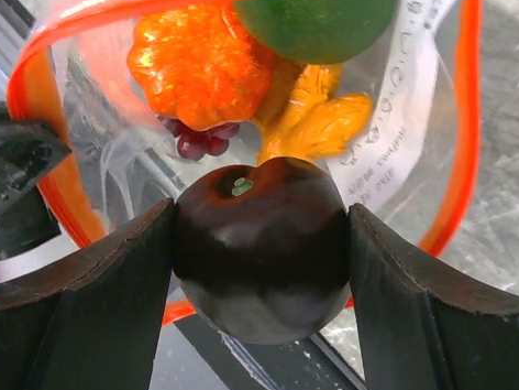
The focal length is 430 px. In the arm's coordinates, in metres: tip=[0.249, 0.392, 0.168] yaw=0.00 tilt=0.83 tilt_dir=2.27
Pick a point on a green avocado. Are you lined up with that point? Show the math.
Green avocado: at (327, 22)
Where the gripper would land, going straight down: (260, 211)
Offset right in the picture ≈ -0.005 m (measured in the arm's xy plane; from this camera angle, the point appears right of the landing spot)
Offset up in the picture ≈ 0.063 m
Picture right, in the arm's axes = (cos(yaw), sin(yaw)) = (cos(0.00), sin(0.00)) = (1.000, 0.000)
Picture up, in the arm's axes = (-sin(yaw), cos(yaw)) = (0.000, 1.000)
Move = offset right * picture right + offset up * picture up = -0.005 * (1.000, 0.000) + 0.063 * (0.000, 1.000) = (-0.005, 0.063) m
New position = tip + move = (0.249, 0.392) + (-0.005, 0.063) = (0.244, 0.455) m
Length of the move = sqrt((-0.005)^2 + 0.063^2) = 0.063 m
Lined up (within 0.02 m)? 0.063 >= 0.02, so no
